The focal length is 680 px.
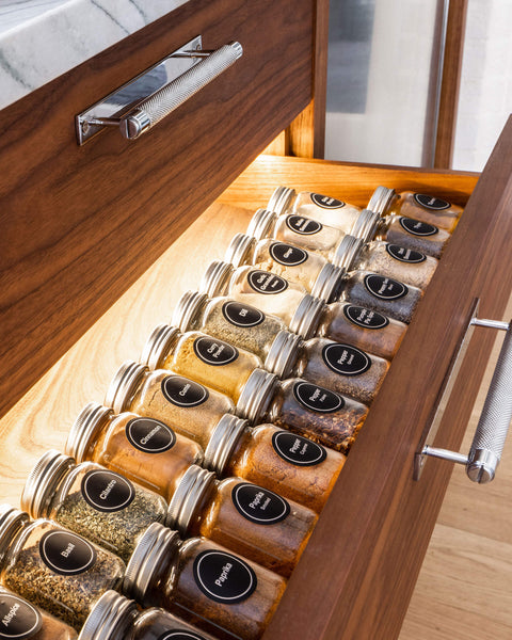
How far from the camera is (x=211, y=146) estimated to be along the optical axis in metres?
0.79

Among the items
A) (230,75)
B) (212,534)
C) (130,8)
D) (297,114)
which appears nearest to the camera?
(130,8)

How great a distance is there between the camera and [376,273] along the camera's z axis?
966mm

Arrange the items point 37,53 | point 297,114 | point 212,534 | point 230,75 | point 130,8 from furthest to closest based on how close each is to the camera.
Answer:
point 297,114, point 230,75, point 212,534, point 130,8, point 37,53

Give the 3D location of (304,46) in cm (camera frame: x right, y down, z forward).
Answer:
(7, -41, 101)

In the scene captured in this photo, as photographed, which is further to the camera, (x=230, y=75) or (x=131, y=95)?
(x=230, y=75)

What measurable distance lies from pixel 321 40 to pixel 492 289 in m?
0.47

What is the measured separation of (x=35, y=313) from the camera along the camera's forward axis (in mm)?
558

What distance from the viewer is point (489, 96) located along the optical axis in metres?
1.64

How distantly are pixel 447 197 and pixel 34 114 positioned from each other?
0.76 metres

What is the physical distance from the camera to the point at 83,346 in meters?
0.95

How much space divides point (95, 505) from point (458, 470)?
0.63 meters

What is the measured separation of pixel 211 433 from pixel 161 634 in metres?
0.23

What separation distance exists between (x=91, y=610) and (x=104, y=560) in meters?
0.05

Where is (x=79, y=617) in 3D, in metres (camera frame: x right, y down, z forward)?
(-0.15, 0.26, 0.58)

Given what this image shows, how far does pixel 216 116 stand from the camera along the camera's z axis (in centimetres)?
79

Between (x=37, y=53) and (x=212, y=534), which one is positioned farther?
(x=212, y=534)

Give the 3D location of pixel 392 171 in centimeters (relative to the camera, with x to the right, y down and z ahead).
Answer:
(22, -24, 110)

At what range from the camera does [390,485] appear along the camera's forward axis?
51cm

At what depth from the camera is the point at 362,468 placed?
0.50m

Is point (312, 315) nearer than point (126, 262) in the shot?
No

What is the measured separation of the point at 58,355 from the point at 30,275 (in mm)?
95

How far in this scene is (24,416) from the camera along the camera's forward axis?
84 cm
